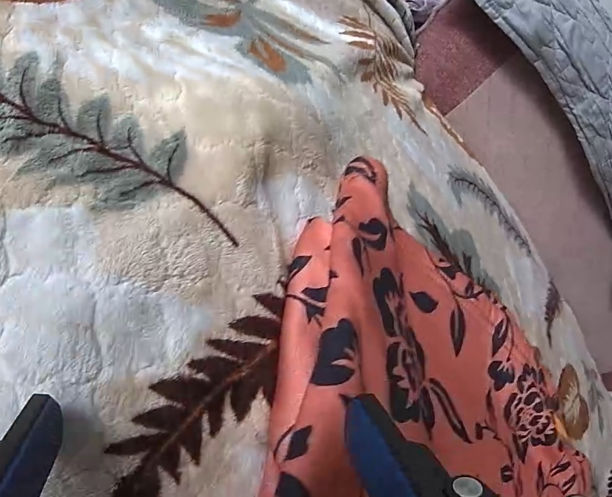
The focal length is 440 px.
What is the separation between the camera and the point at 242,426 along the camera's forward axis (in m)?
0.15

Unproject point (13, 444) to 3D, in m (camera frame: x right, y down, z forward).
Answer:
(-0.061, 0.042, 0.070)

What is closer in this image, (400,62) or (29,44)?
(29,44)

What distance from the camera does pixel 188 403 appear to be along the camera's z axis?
5.53 inches

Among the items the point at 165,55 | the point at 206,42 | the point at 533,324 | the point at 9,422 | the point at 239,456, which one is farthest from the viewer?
the point at 533,324

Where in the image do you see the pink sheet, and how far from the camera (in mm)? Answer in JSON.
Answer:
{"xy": [520, 137], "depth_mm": 565}

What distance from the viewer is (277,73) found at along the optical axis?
0.26 metres

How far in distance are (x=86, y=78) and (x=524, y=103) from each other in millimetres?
570

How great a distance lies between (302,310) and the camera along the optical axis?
0.594 ft

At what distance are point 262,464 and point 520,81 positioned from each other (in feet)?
1.93

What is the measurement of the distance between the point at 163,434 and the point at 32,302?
0.06 meters

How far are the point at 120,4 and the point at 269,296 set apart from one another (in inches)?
7.34

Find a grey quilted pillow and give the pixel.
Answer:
[557,45]

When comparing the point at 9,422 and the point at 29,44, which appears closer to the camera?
the point at 9,422

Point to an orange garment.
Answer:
(401,364)

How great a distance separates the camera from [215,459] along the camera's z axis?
13.9cm

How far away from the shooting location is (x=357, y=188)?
0.733ft

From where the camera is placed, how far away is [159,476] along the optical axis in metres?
0.12

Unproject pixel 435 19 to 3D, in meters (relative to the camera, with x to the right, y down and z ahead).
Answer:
(0.206, -0.330, 0.558)

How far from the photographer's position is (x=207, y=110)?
0.20 metres
